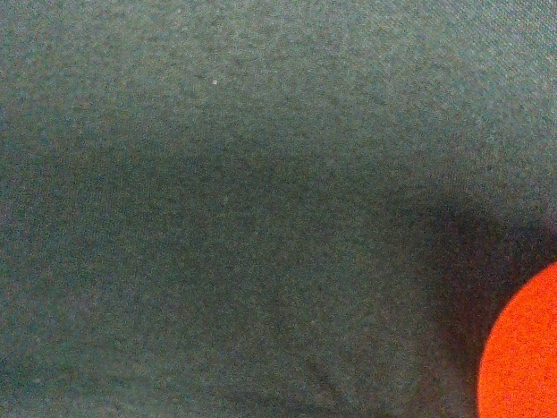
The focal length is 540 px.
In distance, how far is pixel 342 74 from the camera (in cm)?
11.2

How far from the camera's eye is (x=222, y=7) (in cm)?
11.3

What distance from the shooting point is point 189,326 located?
113 mm

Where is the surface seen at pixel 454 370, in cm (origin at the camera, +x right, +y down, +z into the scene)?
(3.6, 3.3, 11.2)

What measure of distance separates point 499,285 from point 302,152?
4.8 cm

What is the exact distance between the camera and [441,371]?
4.40 inches

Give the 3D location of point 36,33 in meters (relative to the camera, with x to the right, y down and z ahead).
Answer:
(-0.050, -0.036, 0.114)

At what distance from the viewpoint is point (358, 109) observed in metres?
0.112

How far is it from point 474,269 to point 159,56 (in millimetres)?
78

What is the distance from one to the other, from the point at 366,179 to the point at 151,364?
0.192ft

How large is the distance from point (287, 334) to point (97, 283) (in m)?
0.041

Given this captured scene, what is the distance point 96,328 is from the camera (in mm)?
113

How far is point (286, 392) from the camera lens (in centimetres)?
11.2

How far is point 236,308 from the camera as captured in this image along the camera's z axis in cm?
11.3

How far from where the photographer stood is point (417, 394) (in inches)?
4.40

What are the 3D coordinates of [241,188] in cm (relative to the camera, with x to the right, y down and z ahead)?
(-0.8, -0.4, 11.3)

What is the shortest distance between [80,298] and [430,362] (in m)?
0.073
